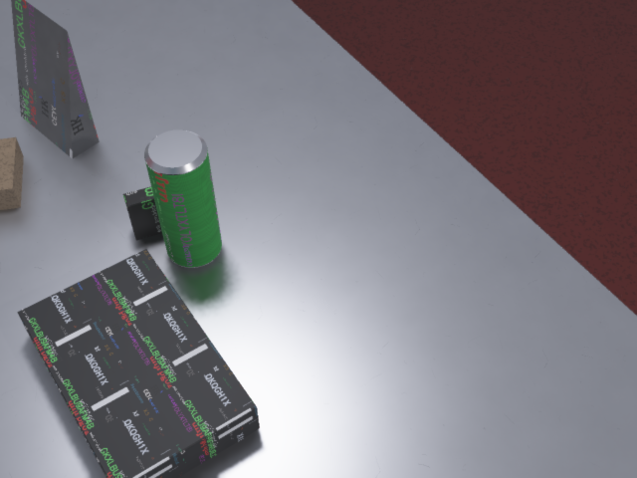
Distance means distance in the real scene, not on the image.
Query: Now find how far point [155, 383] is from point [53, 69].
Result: 0.356 meters
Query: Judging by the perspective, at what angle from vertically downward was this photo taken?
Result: 39°
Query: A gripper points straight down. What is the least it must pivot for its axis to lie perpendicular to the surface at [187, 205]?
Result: 90°
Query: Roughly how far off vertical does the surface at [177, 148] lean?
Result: 90°
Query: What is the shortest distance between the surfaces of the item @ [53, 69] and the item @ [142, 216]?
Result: 0.123 meters
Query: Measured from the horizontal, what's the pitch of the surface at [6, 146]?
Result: 0°
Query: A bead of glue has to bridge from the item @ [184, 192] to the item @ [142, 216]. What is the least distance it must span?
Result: 0.007 meters
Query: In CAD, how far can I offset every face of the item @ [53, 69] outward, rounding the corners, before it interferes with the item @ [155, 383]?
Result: 0.184 meters
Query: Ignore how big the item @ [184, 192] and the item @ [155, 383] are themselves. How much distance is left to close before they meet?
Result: 0.021 meters
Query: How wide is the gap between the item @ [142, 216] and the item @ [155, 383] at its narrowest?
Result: 0.044 meters
